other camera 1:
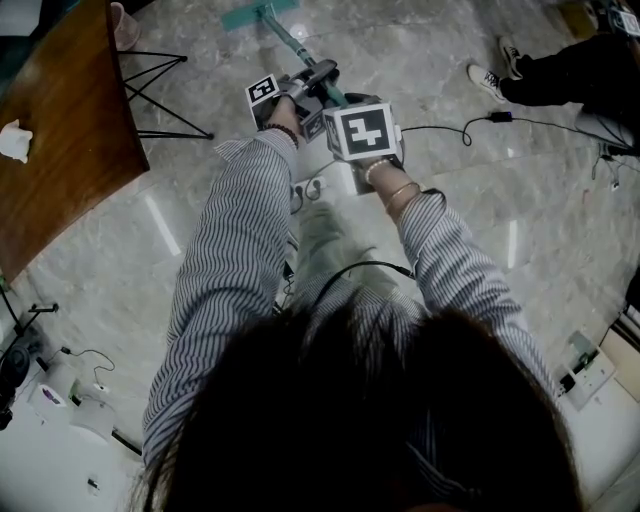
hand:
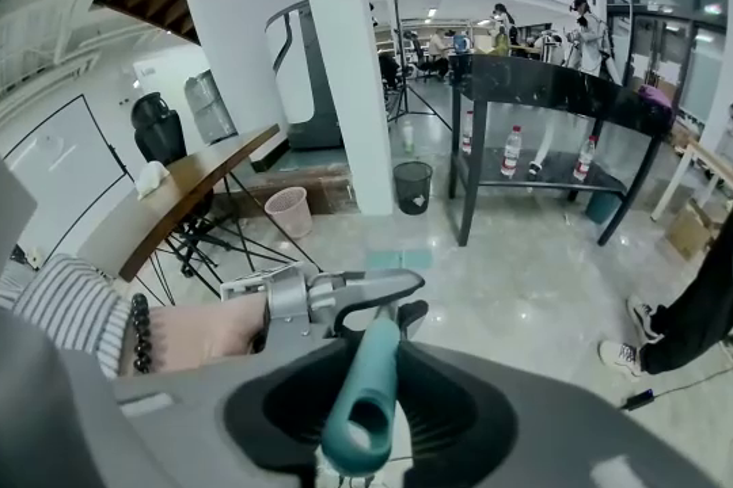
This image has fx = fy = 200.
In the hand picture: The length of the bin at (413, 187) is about 13 inches.
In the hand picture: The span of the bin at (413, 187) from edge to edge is 8 inches.
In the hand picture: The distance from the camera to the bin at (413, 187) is 45 inches.
